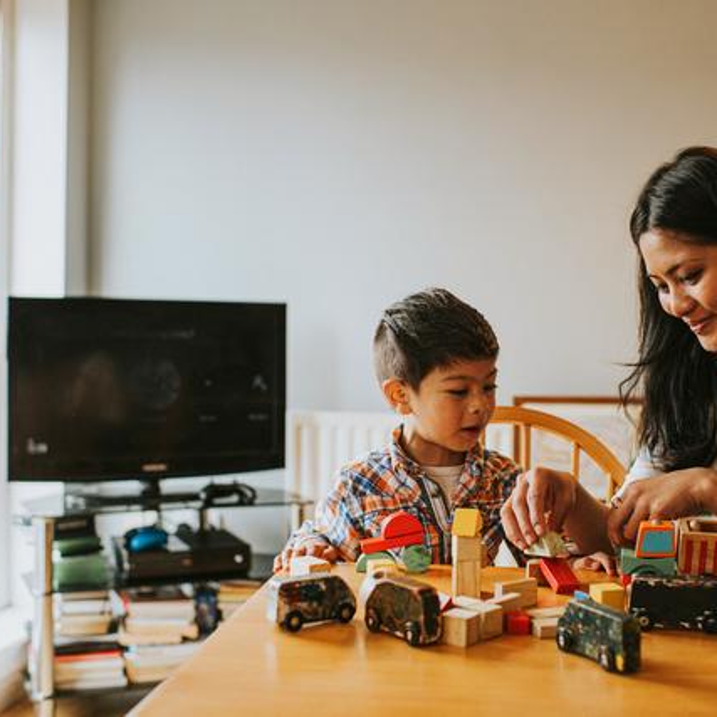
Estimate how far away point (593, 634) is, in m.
0.84
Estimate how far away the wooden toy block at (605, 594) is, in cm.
100.0
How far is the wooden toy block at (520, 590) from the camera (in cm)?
102.3
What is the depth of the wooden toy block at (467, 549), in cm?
106.0
